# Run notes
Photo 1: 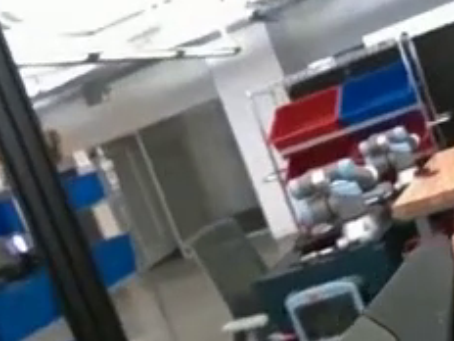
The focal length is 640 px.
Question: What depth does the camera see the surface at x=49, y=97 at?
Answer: 5.62 meters

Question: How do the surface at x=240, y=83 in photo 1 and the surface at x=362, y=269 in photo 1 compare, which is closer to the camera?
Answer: the surface at x=362, y=269 in photo 1

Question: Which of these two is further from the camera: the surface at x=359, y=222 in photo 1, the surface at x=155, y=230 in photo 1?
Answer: the surface at x=155, y=230 in photo 1

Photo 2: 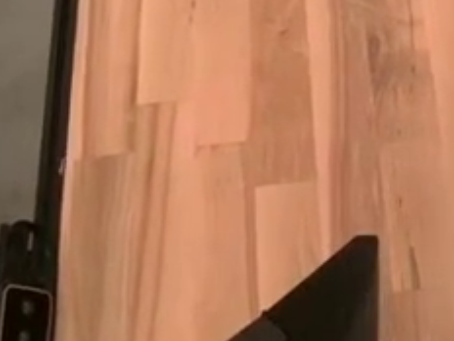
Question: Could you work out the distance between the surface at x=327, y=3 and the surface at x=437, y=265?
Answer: 0.22 meters

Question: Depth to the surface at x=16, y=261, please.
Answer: 0.45 meters

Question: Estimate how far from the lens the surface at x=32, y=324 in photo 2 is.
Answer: 0.44 meters

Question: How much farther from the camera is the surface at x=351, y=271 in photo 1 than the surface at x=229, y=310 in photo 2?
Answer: 2.14 meters

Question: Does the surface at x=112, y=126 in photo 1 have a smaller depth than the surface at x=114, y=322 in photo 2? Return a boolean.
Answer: false

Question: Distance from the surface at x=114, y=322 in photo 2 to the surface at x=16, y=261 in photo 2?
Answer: 0.07 meters

